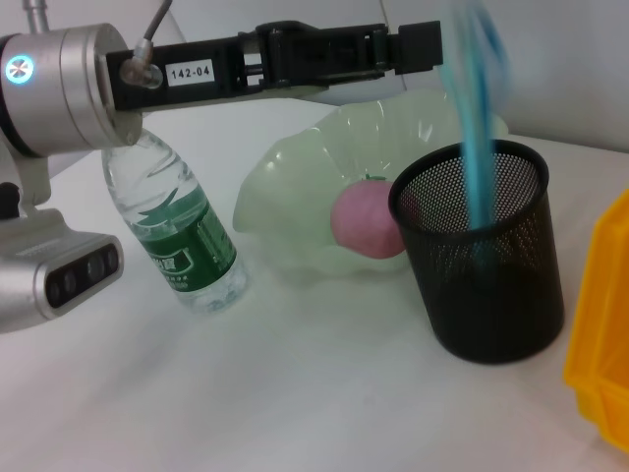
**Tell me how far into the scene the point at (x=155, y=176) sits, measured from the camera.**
About 16.1 inches.

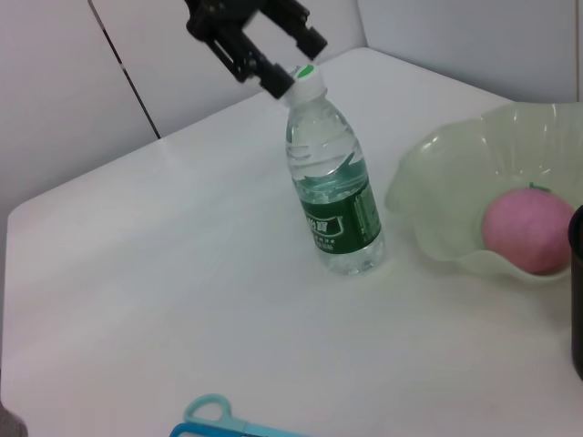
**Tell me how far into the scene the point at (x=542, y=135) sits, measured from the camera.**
About 19.5 inches.

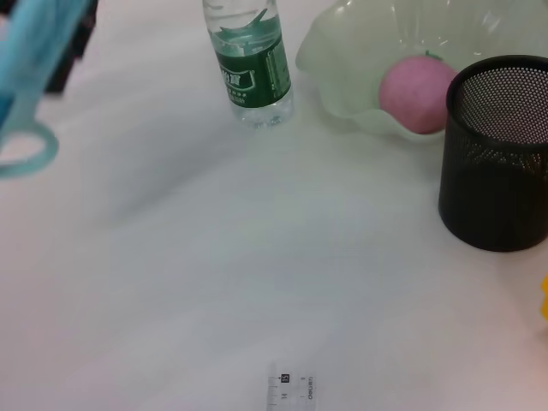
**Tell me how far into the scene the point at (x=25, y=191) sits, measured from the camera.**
About 19.0 inches.

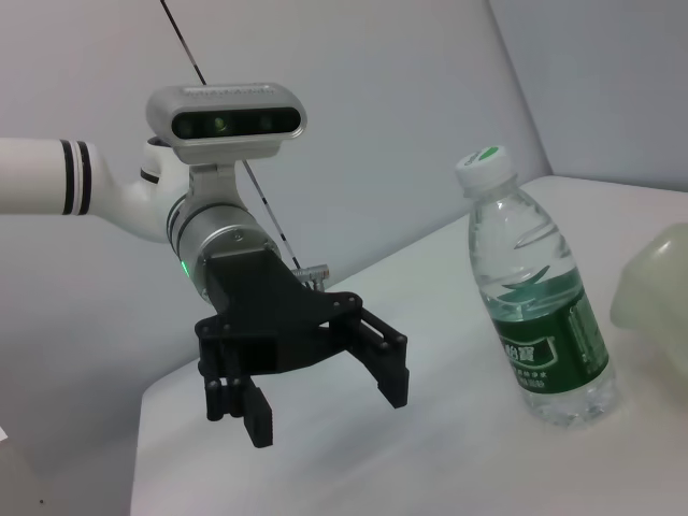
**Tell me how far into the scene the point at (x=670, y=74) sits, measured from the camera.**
About 23.9 inches.

